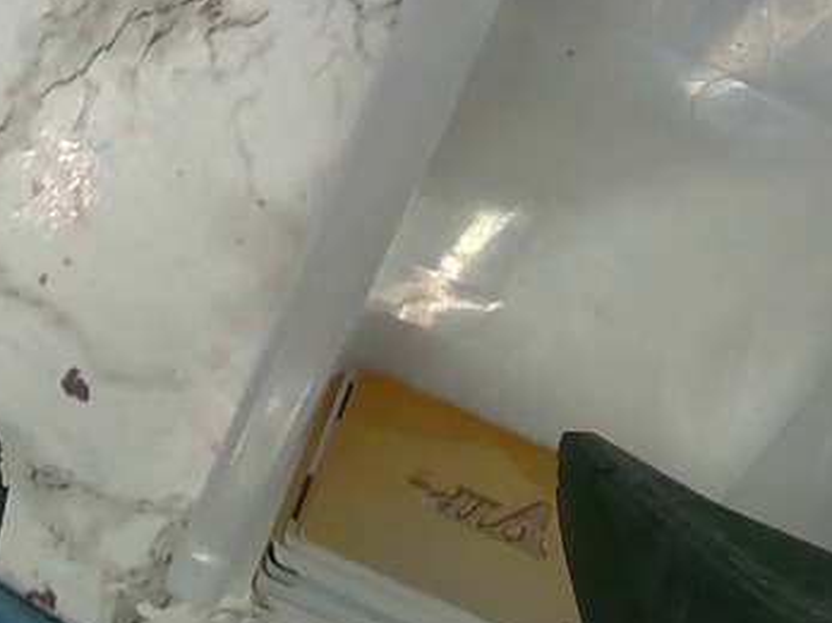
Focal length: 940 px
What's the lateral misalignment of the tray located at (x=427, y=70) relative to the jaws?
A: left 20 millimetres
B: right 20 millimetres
B
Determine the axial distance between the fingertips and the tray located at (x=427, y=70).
20 millimetres
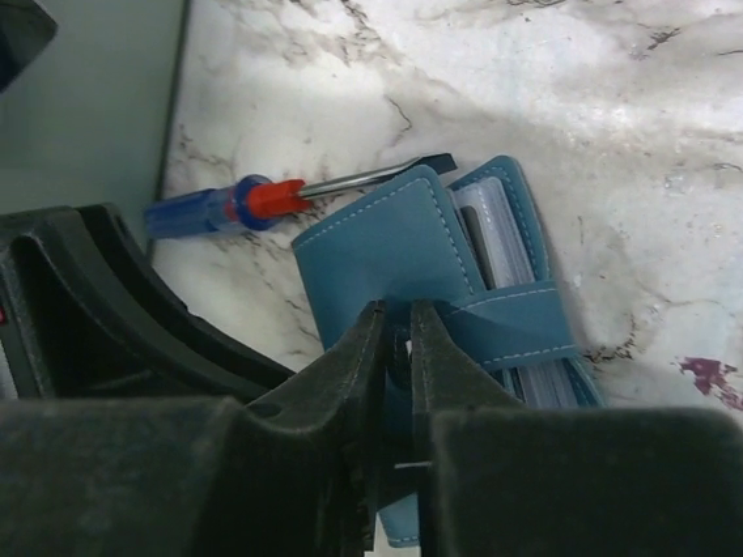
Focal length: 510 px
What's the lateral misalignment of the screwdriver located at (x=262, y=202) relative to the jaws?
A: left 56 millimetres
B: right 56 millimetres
A
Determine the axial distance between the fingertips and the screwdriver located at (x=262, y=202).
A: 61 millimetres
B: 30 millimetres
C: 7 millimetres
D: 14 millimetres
A
